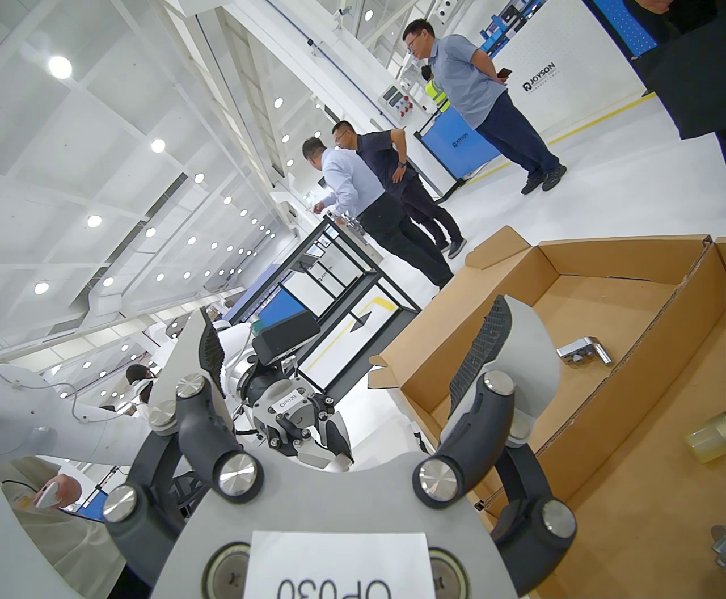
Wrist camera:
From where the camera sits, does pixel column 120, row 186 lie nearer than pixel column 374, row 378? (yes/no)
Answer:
No
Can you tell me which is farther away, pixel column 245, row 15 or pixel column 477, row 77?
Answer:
Of pixel column 245, row 15 and pixel column 477, row 77, the more remote from the camera is pixel column 245, row 15.
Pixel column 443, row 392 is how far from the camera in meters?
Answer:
The camera depth at pixel column 443, row 392 is 0.43 m.
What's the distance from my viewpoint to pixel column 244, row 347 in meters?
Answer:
From where the picture was taken, pixel column 244, row 347 is about 0.40 m away.
